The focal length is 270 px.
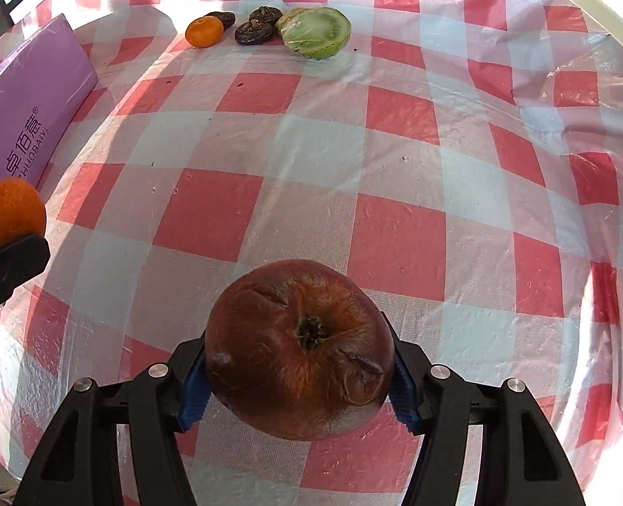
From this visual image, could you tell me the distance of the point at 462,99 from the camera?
0.196 m

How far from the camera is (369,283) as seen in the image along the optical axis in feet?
0.454

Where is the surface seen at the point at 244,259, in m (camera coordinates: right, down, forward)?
(-0.035, 0.003, 0.141)

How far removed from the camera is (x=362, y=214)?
15.1 centimetres

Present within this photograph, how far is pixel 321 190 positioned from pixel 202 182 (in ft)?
0.242

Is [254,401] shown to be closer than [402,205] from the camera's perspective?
Yes

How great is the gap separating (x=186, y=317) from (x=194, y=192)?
75 millimetres

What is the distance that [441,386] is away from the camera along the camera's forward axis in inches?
2.65

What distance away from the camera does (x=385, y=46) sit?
0.220 m

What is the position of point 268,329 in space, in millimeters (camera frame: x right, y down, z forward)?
(-11, 20, 68)

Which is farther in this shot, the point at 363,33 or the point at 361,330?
the point at 363,33

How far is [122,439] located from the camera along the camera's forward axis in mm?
101

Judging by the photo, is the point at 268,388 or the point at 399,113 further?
the point at 399,113

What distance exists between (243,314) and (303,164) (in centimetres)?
11.6

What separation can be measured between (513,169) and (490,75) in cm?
14.1

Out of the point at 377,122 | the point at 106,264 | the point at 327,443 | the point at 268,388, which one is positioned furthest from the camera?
the point at 377,122

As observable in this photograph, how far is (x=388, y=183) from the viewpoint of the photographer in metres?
0.159

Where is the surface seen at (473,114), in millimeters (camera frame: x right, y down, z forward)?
(146, -122, 189)

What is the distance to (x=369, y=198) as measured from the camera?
0.508 feet

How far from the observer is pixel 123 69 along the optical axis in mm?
216

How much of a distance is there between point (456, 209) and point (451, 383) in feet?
0.393

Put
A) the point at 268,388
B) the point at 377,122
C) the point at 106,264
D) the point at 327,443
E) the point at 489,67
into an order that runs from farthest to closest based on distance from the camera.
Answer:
the point at 489,67
the point at 377,122
the point at 106,264
the point at 327,443
the point at 268,388

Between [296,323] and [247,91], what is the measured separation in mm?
193
